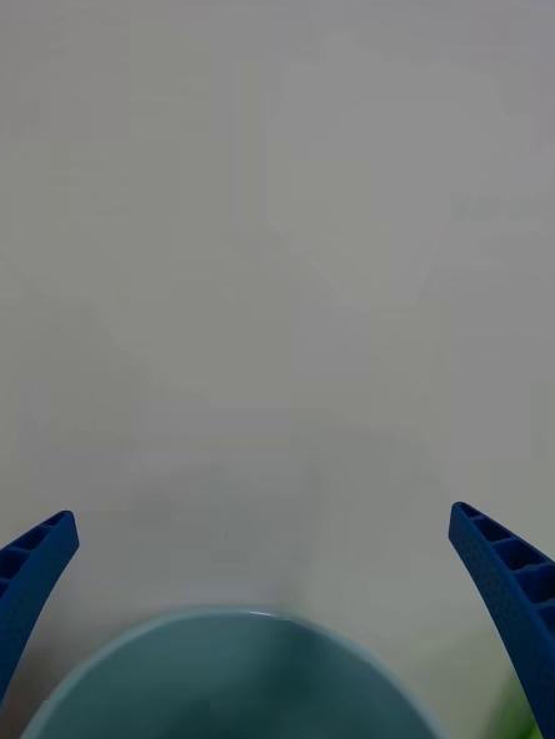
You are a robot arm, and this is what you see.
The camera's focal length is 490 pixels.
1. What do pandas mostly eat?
Pandas mostly eat bamboo.
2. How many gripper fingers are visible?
Two gripper fingers are visible.
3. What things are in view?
In view are two gripper fingers, a rounded teal object like a bowl, a bit of something green, and a plain pale surface.
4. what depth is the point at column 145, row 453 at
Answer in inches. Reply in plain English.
About 7.5 inches.
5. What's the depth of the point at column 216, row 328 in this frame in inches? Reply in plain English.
I'd estimate 7.2 inches.
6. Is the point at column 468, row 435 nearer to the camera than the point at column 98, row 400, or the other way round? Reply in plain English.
The point at column 98, row 400, I think.
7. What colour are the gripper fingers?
The gripper fingers are blue.
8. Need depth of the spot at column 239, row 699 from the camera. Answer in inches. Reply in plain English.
Somewhere near 9.3 inches.
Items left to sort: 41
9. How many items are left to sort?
41 items.
